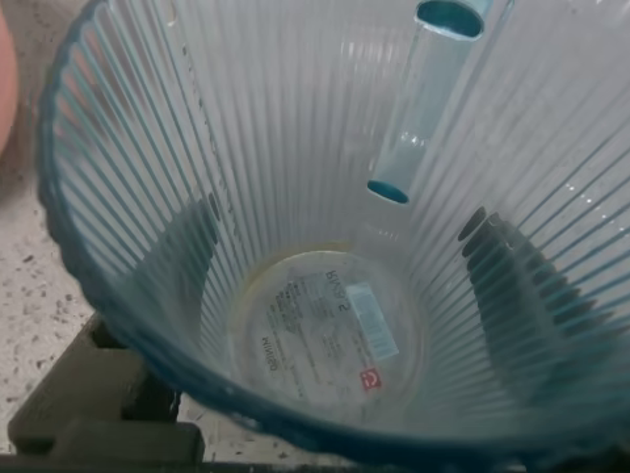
**Question:** The spot at x=24, y=158 closer than 40 cm to the lens?
(a) Yes
(b) No
**Answer:** a

**Question:** Is the spot at x=33, y=239 less than 7.8 cm away from where the picture was taken?
(a) Yes
(b) No
**Answer:** b

**Question:** farther from camera: the spot at x=301, y=377 or the spot at x=34, y=191?
(a) the spot at x=301, y=377
(b) the spot at x=34, y=191
**Answer:** b

